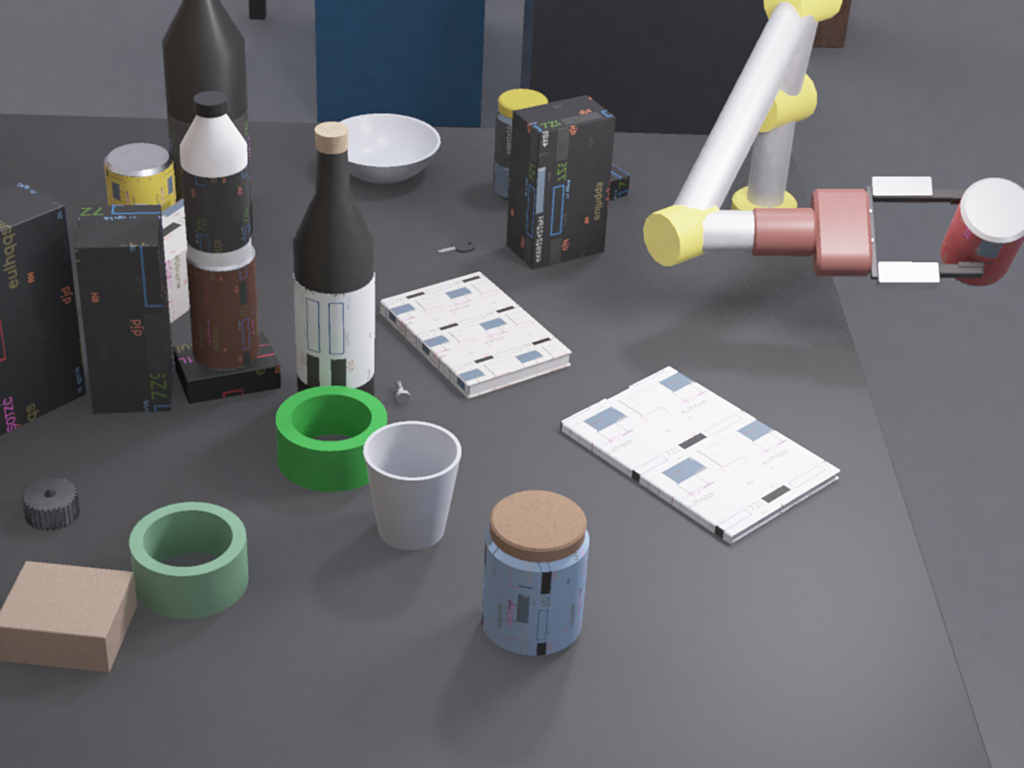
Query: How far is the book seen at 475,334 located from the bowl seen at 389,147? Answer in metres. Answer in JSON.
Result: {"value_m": 0.44}
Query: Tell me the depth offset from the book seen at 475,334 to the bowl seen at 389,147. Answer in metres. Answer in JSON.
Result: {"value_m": 0.35}
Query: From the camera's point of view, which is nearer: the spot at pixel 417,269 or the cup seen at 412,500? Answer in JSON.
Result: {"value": "cup seen at 412,500"}
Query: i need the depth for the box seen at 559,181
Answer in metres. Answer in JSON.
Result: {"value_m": 1.94}
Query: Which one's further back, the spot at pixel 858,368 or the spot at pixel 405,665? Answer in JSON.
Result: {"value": "spot at pixel 858,368"}
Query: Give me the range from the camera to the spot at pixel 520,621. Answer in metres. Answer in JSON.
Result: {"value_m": 1.44}
